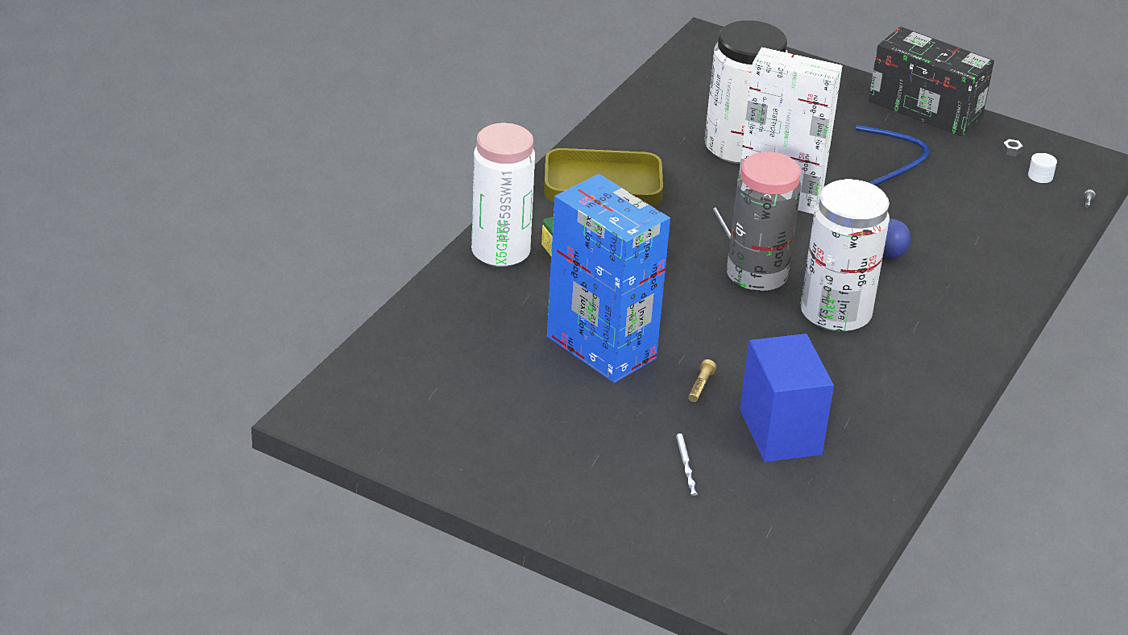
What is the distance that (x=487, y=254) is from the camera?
7.077 feet

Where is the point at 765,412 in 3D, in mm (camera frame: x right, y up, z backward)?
(188, -88, -1928)

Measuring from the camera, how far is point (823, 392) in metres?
1.908

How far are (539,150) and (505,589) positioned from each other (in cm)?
118.8

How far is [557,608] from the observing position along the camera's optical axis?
3.036 meters

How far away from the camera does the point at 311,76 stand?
13.688 feet

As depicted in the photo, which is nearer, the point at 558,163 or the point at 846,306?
the point at 846,306

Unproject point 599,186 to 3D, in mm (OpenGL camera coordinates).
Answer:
(34, 126, -1991)

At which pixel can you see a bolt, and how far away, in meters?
[702,379], 2.021 meters

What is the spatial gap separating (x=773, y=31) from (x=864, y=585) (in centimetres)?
73.0

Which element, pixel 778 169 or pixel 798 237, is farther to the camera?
pixel 798 237

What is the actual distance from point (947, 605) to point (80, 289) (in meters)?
1.573

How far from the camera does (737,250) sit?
2135 millimetres

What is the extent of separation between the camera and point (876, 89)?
2455mm

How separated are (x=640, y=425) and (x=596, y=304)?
125 mm

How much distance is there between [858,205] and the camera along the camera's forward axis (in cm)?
203.7

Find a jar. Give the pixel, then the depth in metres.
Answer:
(764,222), 2.097 metres

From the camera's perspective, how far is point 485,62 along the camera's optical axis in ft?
13.945

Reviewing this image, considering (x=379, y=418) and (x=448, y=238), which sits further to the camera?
(x=448, y=238)
